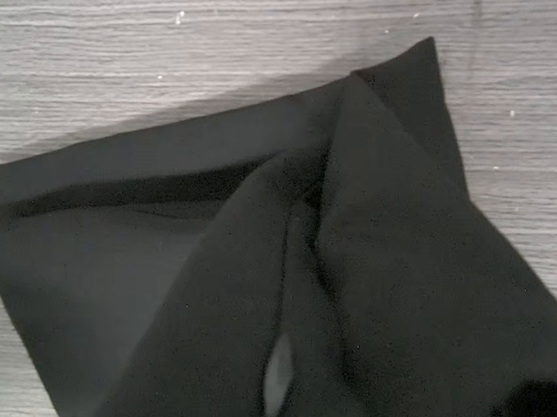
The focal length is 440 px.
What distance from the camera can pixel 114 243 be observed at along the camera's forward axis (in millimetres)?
221

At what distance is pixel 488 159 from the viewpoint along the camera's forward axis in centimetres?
20.1

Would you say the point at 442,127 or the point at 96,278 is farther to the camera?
the point at 96,278

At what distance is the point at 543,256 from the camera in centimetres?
19.9

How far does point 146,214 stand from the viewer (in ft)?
0.730

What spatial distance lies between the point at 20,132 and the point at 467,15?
0.229 metres

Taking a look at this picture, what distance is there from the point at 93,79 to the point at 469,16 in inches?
7.25

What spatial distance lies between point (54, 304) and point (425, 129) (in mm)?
201

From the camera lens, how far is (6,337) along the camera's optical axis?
25.5 cm

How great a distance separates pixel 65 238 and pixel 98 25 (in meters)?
0.101

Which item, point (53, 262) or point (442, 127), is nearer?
point (442, 127)

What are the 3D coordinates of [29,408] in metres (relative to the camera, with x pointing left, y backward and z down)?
(0.142, -0.256, 0.108)

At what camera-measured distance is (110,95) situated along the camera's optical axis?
0.232m

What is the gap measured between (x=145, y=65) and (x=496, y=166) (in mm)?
176

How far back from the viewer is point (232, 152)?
8.61 inches

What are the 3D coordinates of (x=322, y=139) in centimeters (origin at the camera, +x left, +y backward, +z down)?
(-2.1, -20.8, -2.9)

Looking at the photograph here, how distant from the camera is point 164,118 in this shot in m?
0.228

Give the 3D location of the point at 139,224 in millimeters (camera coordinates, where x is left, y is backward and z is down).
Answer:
(68, -220, 8)

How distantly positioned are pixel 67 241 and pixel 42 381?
79 millimetres

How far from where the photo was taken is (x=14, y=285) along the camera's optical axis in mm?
235
